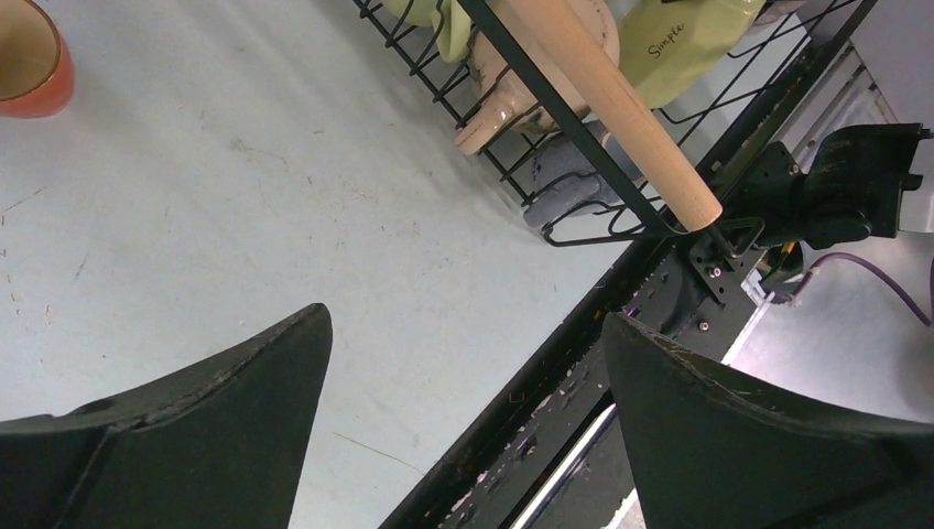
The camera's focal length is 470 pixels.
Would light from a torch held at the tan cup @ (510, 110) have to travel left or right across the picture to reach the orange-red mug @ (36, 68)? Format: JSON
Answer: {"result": "left"}
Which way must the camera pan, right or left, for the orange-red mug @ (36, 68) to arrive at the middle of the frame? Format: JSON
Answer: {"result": "left"}
